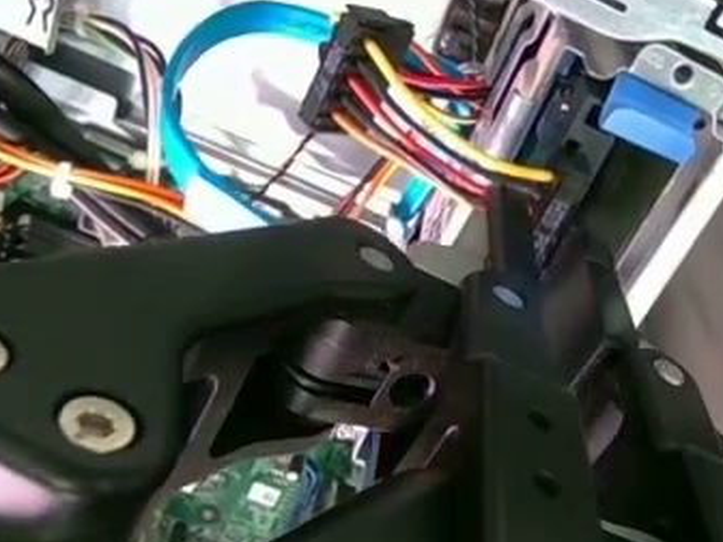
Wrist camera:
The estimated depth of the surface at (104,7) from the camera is 31.7 centimeters.
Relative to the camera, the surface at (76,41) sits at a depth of 32.3 centimeters.
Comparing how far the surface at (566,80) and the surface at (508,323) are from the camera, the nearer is the surface at (508,323).
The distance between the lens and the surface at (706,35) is 12.7 centimeters.
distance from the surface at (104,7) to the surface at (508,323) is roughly 25.5 centimeters
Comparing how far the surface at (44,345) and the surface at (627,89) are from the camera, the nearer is the surface at (44,345).
